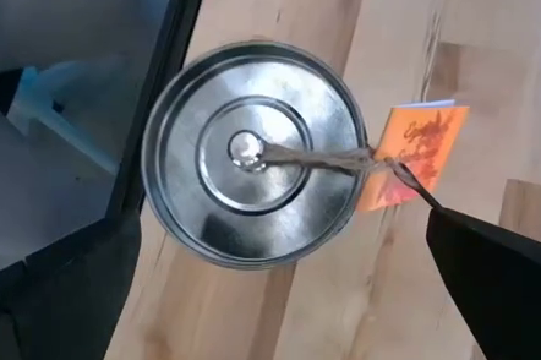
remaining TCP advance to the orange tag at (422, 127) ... 2.3 cm.
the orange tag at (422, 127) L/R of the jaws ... Right.
